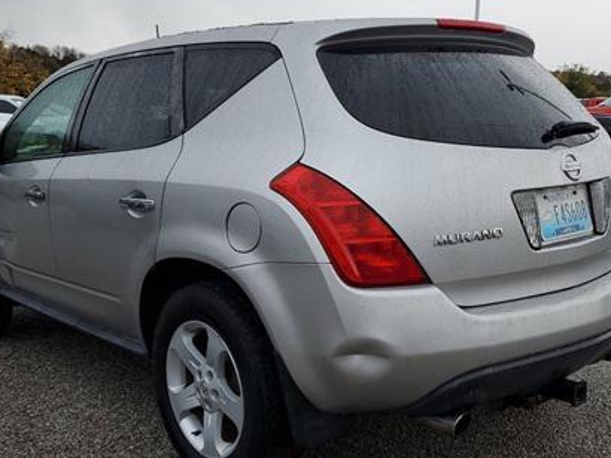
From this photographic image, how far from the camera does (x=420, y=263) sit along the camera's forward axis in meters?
2.23

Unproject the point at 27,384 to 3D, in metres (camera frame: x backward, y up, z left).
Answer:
(-3.84, -0.82, 1.48)

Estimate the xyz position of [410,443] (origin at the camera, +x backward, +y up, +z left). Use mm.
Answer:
(-3113, -918, -449)

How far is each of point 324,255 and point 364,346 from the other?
0.97 ft

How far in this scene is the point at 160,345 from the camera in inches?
111

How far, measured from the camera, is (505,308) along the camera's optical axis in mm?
2360

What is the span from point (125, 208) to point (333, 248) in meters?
1.14

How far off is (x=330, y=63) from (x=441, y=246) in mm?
739

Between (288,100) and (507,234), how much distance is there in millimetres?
846

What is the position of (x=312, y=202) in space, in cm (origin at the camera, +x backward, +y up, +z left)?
(-224, 8, -2)

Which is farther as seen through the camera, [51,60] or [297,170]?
[51,60]

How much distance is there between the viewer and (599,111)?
16.2 metres

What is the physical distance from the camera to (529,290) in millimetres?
2451

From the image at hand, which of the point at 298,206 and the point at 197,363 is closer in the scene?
the point at 298,206

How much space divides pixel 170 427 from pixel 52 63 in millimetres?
64187

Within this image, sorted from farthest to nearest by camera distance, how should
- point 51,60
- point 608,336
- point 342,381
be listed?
point 51,60 → point 608,336 → point 342,381

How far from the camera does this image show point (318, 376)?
2253 millimetres

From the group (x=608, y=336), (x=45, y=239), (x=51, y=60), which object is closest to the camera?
(x=608, y=336)

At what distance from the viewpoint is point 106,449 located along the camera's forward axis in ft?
10.1

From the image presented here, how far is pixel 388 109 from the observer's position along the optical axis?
239 centimetres

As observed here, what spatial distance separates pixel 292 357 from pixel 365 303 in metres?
0.31

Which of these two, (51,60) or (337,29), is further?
(51,60)

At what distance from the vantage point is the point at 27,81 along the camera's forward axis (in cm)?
5181
